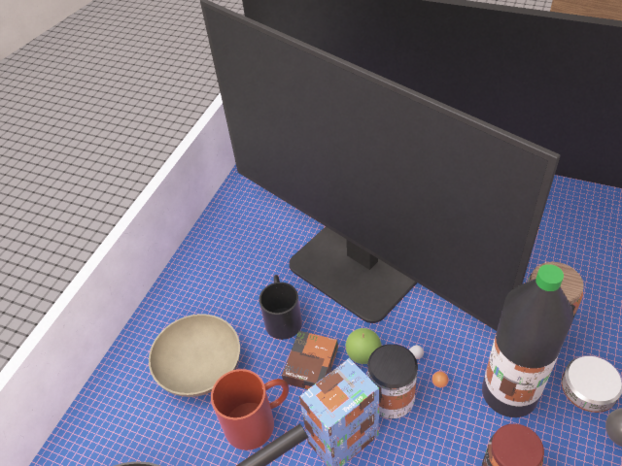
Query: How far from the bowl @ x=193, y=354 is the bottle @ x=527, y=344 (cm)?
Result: 55.8cm
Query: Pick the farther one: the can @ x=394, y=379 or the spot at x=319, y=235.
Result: the spot at x=319, y=235
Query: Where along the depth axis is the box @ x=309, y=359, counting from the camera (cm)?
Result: 105.0cm
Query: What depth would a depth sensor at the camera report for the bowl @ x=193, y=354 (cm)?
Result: 110.1cm
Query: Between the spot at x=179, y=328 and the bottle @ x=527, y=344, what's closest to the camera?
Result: the bottle @ x=527, y=344
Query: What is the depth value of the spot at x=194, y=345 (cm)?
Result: 111.3cm
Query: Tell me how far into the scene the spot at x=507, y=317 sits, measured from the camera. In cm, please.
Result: 83.8cm
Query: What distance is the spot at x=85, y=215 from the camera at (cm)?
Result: 227.8cm
